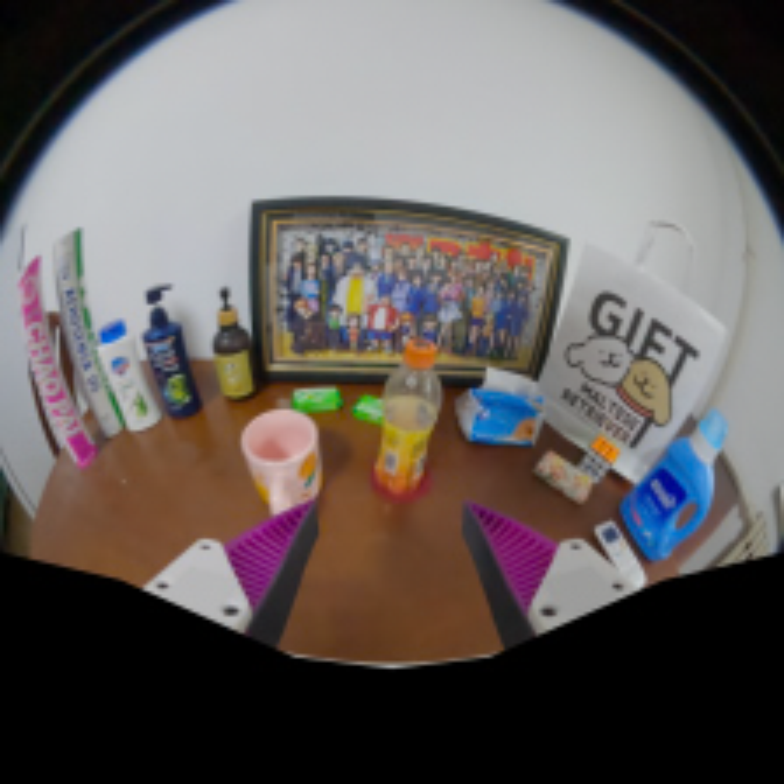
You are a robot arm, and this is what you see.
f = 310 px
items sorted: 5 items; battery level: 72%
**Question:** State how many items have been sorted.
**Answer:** 5 items

**Question:** Estimate depth: the orange-capped bottle at pixel x=411, y=425.
**Answer:** 0.322 m.

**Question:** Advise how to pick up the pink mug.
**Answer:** Grip it gently by its sides or handle and keep it upright.

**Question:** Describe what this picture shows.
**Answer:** A two-fingered gripper faces a brown table holding a pink mug, several bottles, small packets, a white bag and a framed group photo against a pale wall.

**Question:** What depth does the camera see the white gift bag at pixel x=635, y=351 at?
**Answer:** 0.383 m.

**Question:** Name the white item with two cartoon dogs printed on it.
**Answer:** A gift bag

**Question:** Give me the width of the orange-capped bottle at pixel x=411, y=425, please.
**Answer:** 0.052 m.

